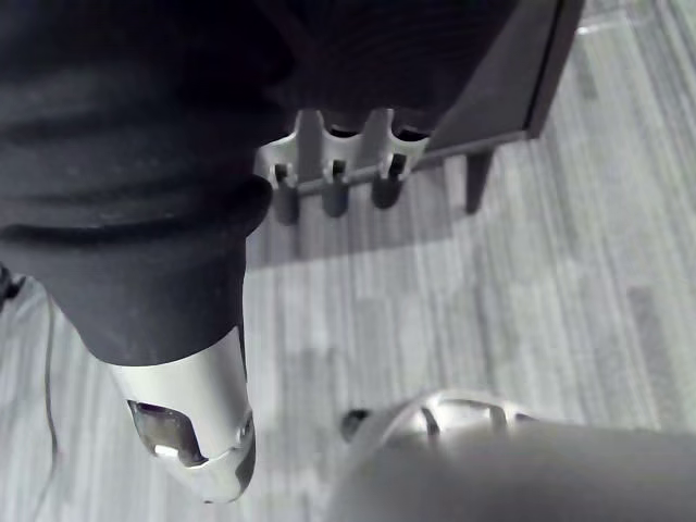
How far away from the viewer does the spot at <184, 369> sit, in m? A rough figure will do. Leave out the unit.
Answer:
0.07
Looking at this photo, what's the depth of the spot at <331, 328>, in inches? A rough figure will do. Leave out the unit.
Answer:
23
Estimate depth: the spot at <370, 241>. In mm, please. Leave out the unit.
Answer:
609
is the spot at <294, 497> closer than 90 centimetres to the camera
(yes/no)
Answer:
yes
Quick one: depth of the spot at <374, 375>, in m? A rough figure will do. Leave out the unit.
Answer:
0.55
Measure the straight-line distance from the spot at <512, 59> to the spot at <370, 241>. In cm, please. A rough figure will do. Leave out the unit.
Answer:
37
